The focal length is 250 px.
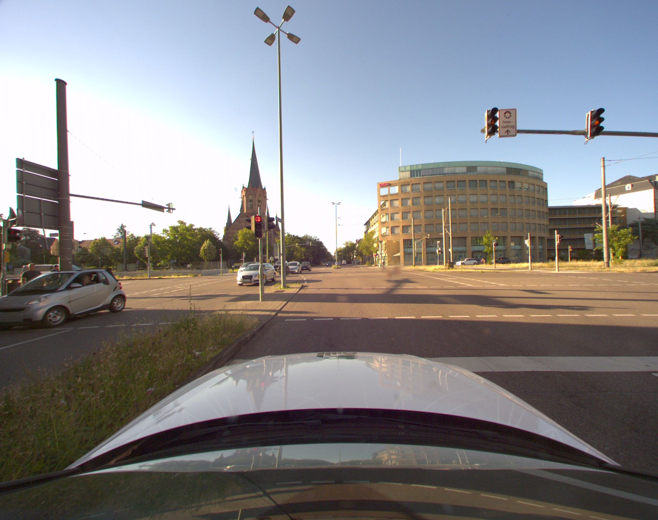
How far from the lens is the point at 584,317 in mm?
6031

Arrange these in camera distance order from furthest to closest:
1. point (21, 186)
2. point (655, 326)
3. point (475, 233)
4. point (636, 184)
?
point (636, 184) → point (475, 233) → point (21, 186) → point (655, 326)

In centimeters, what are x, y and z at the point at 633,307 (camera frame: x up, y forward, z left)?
(-139, 713, -868)

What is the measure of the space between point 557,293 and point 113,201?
24.6 meters

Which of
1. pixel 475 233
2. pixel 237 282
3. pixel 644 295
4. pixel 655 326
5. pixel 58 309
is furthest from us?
pixel 475 233

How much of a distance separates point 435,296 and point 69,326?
11424 mm

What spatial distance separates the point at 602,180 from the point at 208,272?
4647 cm

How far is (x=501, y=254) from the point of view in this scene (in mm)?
62489

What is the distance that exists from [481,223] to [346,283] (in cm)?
5937

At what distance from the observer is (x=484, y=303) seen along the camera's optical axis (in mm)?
8088

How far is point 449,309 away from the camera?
716 cm

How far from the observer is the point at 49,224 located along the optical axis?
42.8ft

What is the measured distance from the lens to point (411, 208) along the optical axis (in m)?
63.0

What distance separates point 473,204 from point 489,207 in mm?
4473

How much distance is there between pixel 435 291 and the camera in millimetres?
10777

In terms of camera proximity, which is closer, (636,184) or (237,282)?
(237,282)

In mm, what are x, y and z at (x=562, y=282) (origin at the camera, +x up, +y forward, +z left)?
(-1307, 13589, -12618)

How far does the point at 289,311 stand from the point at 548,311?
7246mm

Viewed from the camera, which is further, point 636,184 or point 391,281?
point 636,184

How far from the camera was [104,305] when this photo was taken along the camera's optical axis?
816cm

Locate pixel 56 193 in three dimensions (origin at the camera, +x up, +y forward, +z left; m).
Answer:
(3.45, 13.30, 14.96)

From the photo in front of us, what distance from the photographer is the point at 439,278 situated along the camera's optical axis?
17.2 metres

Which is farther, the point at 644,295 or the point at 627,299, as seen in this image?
the point at 644,295
